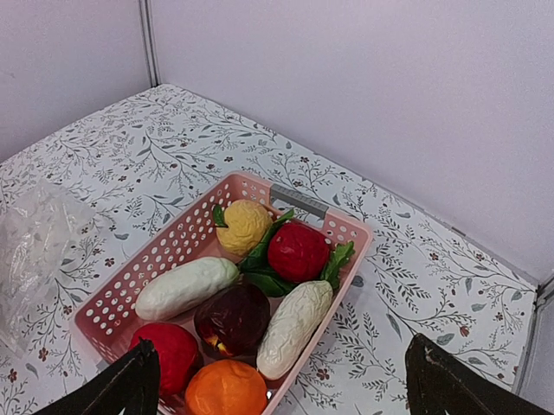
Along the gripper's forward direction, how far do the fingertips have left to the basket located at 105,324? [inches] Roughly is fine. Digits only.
5

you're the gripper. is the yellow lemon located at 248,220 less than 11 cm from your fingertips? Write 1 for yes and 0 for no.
0

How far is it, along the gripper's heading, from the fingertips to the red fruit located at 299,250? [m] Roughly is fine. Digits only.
0.22

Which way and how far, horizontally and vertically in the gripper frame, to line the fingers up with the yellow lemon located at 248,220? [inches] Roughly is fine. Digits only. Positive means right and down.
-1, 3

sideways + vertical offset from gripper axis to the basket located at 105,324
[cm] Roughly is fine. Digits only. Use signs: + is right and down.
-19, 15

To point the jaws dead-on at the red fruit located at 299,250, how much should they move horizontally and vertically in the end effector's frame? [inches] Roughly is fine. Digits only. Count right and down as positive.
1, 4

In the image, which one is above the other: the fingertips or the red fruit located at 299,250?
the red fruit located at 299,250

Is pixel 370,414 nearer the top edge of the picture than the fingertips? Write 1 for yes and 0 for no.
0

